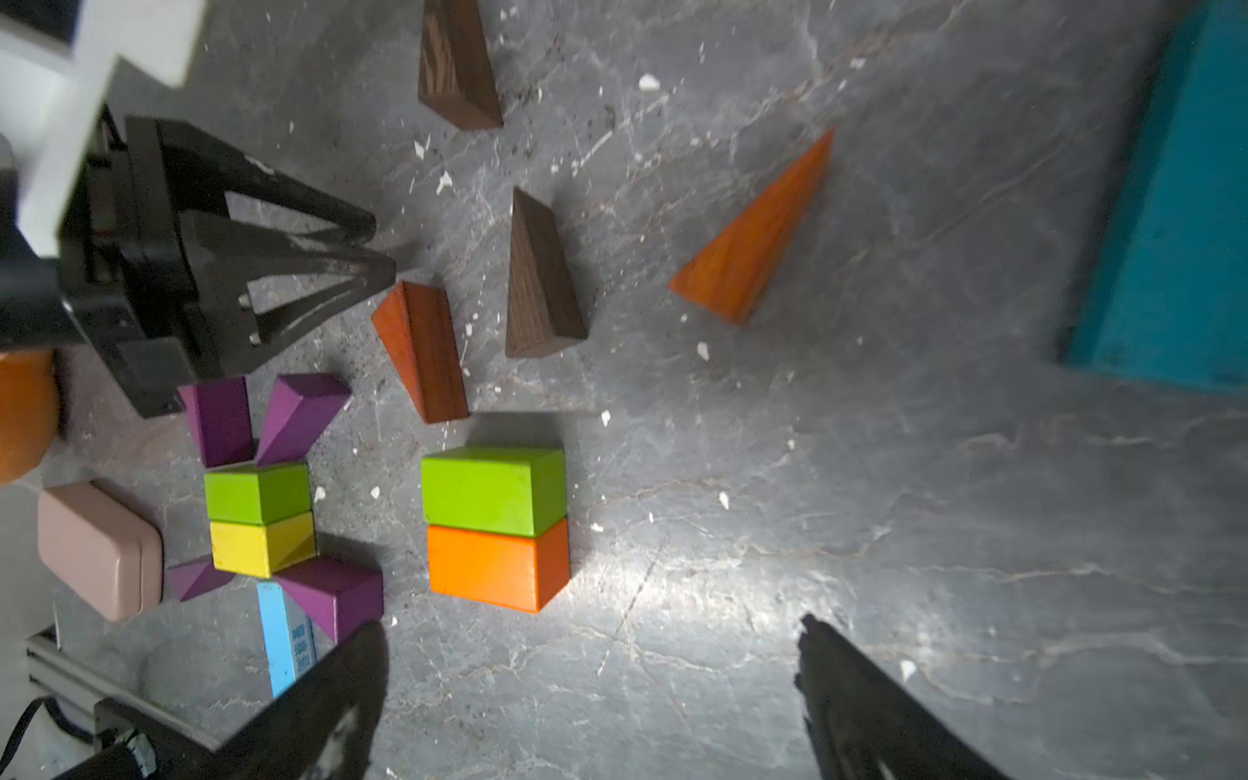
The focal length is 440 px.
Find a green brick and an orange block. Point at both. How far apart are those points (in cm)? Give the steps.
Green brick: pixel (491, 489), depth ≈ 18.7 cm
Orange block: pixel (500, 570), depth ≈ 18.7 cm
Gap in the image plane ≈ 3.3 cm
Depth gap = 18.7 − 18.7 = 0.0 cm
Distance = √(gap in the image plane² + depth gap²) = √(3.3² + 0.0²) = 3.3 cm
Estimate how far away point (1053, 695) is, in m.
0.138
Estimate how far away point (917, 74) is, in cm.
14.4
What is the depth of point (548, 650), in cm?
21.6
